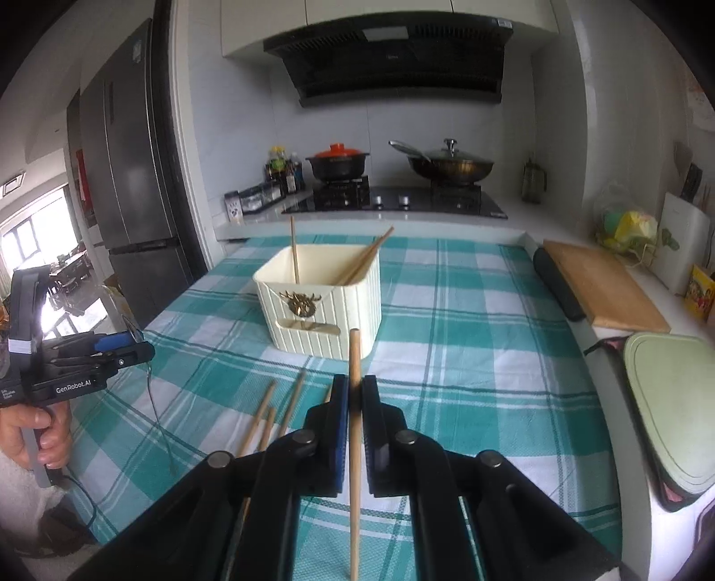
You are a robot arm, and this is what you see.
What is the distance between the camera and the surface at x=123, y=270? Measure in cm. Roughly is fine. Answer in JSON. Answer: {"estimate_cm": 117}
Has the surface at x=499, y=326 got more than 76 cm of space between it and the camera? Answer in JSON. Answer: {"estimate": false}
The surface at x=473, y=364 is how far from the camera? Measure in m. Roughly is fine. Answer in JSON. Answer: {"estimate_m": 0.36}
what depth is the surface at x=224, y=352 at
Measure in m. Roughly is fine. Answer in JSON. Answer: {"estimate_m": 0.43}
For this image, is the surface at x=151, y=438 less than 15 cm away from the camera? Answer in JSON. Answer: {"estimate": false}
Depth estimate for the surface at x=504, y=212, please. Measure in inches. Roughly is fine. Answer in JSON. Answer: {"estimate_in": 29}
